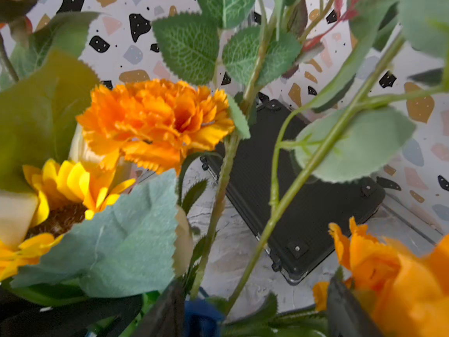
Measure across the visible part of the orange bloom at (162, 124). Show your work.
Physical size ~ 6.6 cm
Edge pixels: (83, 134), (230, 117)
Size in pixels = sqrt((230 - 83)**2 + (134 - 117)**2) = 148 px
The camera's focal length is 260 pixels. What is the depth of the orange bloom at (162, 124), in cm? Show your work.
Depth = focal length * physical size / size in pixels = 260 * 6.6 / 148 = 11.6 cm
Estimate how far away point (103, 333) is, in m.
0.177
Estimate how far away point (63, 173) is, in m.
0.133
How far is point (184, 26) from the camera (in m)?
0.114
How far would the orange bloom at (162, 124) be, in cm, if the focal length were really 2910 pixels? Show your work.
Depth = focal length * physical size / size in pixels = 2910 * 6.6 / 148 = 129.8 cm
